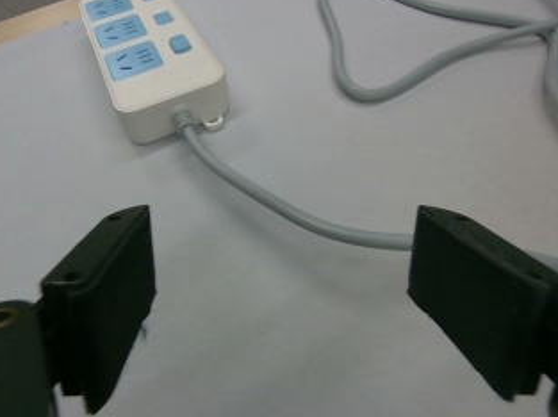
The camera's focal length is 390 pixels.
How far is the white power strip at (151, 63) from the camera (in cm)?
25.4
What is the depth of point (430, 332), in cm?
16.7
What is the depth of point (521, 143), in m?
0.225
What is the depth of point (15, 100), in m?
0.289
